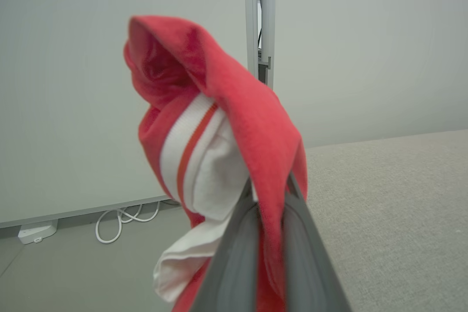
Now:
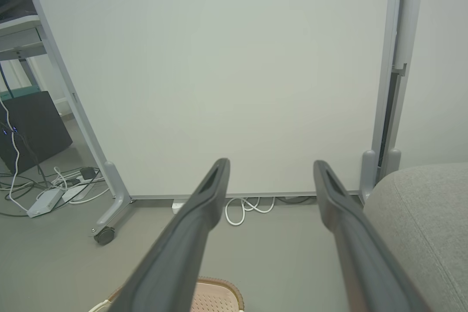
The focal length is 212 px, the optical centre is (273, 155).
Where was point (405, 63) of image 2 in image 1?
[269, 56]
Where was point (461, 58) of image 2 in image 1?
[316, 55]
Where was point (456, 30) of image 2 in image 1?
[309, 27]
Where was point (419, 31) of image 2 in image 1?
[277, 26]
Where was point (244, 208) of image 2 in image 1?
[121, 221]
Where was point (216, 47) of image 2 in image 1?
[40, 25]
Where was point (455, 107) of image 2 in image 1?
[317, 98]
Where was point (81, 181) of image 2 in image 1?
out of view
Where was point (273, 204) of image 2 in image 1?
[158, 210]
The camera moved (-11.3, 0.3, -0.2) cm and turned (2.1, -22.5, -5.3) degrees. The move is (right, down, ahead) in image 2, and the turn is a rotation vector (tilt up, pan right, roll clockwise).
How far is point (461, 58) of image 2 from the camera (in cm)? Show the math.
Match in image 1: (316, 55)
Lens distortion: too large to triangulate
Depth by eye ≈ 53.3 cm
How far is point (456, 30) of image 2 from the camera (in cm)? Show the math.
Match in image 1: (309, 27)
Lens distortion: too large to triangulate
Depth by eye ≈ 50.5 cm
